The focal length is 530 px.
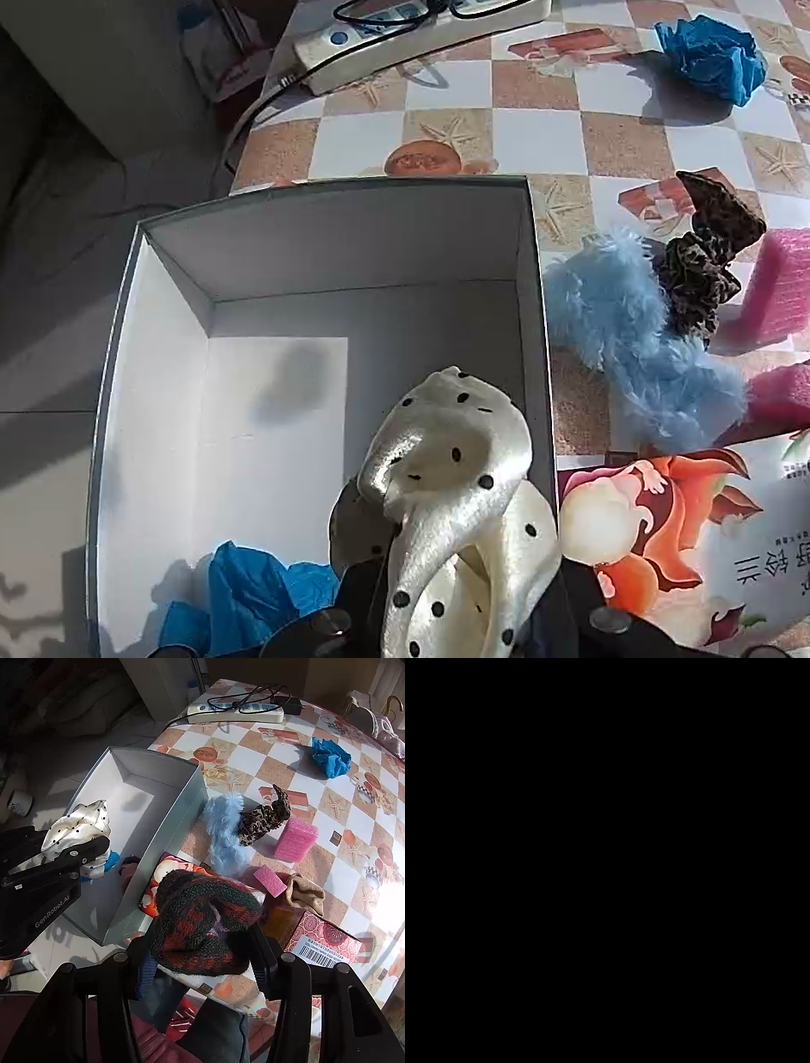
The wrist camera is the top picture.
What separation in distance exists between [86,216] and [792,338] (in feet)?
4.742

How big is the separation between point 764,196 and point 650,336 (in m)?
0.186

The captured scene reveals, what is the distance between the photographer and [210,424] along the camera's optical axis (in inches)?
12.18

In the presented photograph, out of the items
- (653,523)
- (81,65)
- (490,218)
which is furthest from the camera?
(81,65)

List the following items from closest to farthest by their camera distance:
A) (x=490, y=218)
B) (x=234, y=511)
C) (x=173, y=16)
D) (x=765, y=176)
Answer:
(x=490, y=218) → (x=234, y=511) → (x=765, y=176) → (x=173, y=16)

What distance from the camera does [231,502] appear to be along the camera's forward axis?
288 mm

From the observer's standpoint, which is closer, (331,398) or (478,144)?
(331,398)

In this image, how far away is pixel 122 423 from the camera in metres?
0.231

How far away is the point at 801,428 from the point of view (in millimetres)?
210

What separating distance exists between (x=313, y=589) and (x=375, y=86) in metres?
0.363

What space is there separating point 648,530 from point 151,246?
0.936ft

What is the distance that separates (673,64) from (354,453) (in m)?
0.387

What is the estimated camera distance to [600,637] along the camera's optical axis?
68 mm

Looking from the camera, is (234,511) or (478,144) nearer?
(234,511)

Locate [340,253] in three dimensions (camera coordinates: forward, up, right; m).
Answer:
(0.293, 0.043, -0.037)

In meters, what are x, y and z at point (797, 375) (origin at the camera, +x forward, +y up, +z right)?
(0.204, -0.018, 0.189)

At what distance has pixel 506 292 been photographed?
1.025 ft

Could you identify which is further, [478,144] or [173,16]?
[173,16]

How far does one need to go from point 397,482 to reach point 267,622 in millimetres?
200

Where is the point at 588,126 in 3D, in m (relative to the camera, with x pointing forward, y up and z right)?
(0.356, 0.154, 0.131)

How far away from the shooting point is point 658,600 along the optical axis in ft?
0.594

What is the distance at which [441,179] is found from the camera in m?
0.236

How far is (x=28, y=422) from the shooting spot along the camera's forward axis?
39.34 inches
